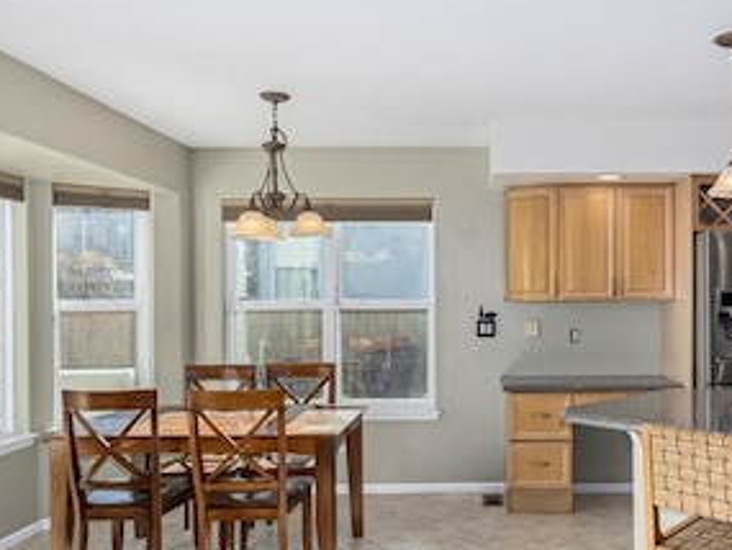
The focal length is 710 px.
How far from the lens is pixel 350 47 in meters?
3.01

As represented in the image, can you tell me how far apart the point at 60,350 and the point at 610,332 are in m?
3.51

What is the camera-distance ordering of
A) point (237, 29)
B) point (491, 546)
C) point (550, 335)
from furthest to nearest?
1. point (550, 335)
2. point (491, 546)
3. point (237, 29)

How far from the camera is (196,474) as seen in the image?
3256 millimetres

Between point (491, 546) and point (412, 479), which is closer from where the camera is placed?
point (491, 546)

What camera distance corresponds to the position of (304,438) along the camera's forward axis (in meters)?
3.33

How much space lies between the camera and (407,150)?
16.2 feet

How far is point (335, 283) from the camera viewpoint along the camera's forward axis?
16.5ft

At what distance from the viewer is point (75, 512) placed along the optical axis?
3376mm

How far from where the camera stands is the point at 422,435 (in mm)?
4853

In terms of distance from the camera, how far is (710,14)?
245 centimetres

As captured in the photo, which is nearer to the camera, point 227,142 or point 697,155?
point 697,155

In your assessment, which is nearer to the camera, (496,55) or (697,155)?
(496,55)

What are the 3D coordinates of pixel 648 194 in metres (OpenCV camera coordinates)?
(1.81, -0.52, 4.27)

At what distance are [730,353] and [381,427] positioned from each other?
2.35 meters

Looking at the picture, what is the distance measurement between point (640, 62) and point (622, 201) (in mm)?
1460

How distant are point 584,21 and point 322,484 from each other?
7.70ft

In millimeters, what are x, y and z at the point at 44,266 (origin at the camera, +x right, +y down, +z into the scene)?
(-1847, -43, 4584)

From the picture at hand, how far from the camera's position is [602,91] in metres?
3.44

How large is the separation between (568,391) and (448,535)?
112 cm

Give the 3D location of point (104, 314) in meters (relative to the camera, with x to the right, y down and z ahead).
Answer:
(-1.60, 0.26, 4.79)

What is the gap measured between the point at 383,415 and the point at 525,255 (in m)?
1.47

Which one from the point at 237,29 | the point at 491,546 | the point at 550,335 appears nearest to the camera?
the point at 237,29
